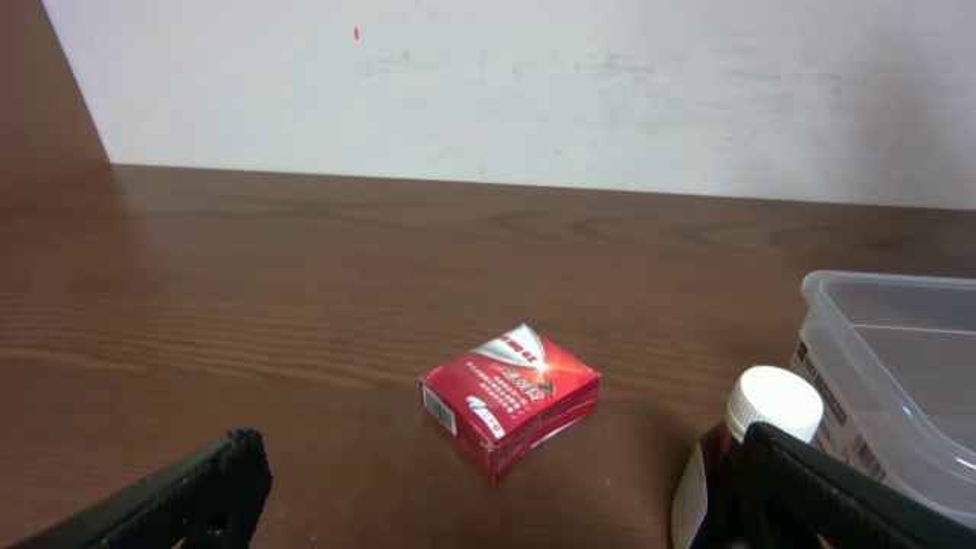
Query: Suppose the picture is rotated 360 degrees. Which side of the gripper would the white cap near (773,398) then be on, left or right?
Result: right
Query: With the camera's rightward direction counted as positive, is the sideways correction the gripper needs to line up with the white cap near (773,398) positive or negative?
Result: positive
